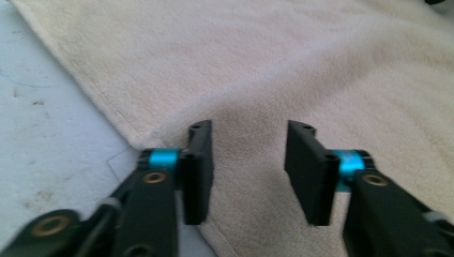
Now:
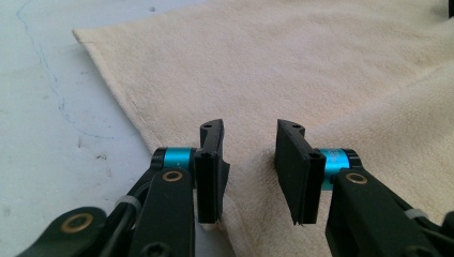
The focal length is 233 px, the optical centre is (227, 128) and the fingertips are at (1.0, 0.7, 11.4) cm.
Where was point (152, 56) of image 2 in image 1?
[86, 11]
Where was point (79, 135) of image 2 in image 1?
[14, 86]
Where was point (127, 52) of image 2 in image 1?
[60, 10]
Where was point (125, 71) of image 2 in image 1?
[58, 25]
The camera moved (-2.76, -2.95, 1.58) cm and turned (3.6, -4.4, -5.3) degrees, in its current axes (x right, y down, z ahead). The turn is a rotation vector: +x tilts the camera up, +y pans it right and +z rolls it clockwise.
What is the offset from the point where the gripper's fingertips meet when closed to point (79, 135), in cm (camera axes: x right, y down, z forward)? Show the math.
In image 1: (14, 86)
Lens distortion: small
Corrected for the turn = (14, 86) rotated by (-3.6, 4.4, 5.3) degrees = (51, 86)
Parallax in y = 86 − 135 = -49 px
Pixels from centre = 86 − 128 = -42 px
Depth = (focal length × move down − pixels from centre × move ahead) / parallax = (233 × (-2.95) − (-42) × 1.58) / (-49) = (-687.35 − (-66.36)) / (-49) = -620.99 / (-49) = 12.7 cm
Right of the camera = (x − centre x) × depth / focal length = (79 − 227) × 12.7 / 233 = -8.1 cm
Down from the camera = (y − centre y) × depth / focal length = (135 − 128) × 12.7 / 233 = 0.4 cm
From the fingertips = (right, down, depth) − fingertips = (-8.1, 0.4, 12.7) − (1.0, 0.7, 11.4) = (-9.1, -0.3, 1.3) cm
Between the fingers? no
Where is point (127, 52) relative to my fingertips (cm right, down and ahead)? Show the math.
In image 1: (60, 10)
Lens distortion: small
Corrected for the turn = (60, 10) rotated by (-3.6, 4.4, 5.3) degrees = (100, 20)
Parallax in y = 20 − 52 = -32 px
Pixels from centre = 20 − 128 = -108 px
Depth = (focal length × move down − pixels from centre × move ahead) / parallax = (233 × (-2.95) − (-108) × 1.58) / (-32) = (-687.35 − (-170.64)) / (-32) = -516.71 / (-32) = 16.1 cm
Right of the camera = (x − centre x) × depth / focal length = (127 − 227) × 16.1 / 233 = -6.9 cm
Down from the camera = (y − centre y) × depth / focal length = (52 − 128) × 16.1 / 233 = -5.3 cm
From the fingertips = (right, down, depth) − fingertips = (-6.9, -5.3, 16.1) − (1.0, 0.7, 11.4) = (-7.9, -6.0, 4.7) cm
Between the fingers? no
